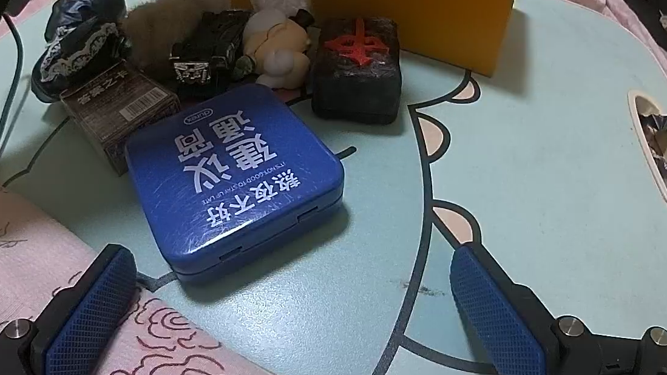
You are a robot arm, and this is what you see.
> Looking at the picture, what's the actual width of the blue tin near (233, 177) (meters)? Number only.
0.07
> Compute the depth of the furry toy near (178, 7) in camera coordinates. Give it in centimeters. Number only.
18
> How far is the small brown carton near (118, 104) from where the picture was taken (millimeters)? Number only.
156
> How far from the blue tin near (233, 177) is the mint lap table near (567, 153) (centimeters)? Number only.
16
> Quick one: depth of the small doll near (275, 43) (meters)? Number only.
0.18
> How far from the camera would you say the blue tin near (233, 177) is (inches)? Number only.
5
